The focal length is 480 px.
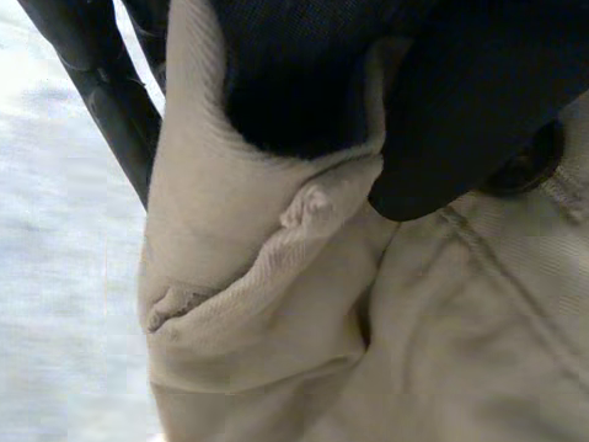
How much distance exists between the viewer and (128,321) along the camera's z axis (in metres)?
0.621

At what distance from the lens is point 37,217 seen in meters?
0.597

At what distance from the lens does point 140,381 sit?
1.981 ft

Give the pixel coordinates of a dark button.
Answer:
(531,161)

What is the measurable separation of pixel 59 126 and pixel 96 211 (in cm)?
12.8

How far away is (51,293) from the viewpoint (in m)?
0.577

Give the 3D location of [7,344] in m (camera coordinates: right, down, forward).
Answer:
(-0.314, 0.135, 0.532)

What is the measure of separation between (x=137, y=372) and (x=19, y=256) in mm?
197

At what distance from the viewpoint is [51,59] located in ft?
2.232

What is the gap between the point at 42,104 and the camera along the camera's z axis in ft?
2.136

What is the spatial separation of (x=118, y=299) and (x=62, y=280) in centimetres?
7.2

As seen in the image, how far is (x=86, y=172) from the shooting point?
65.6 centimetres

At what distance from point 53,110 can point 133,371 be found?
0.364 metres

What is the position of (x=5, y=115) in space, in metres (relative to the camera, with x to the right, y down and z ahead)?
(-0.367, -0.134, 0.617)

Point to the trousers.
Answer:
[465, 389]

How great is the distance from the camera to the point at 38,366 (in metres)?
0.542
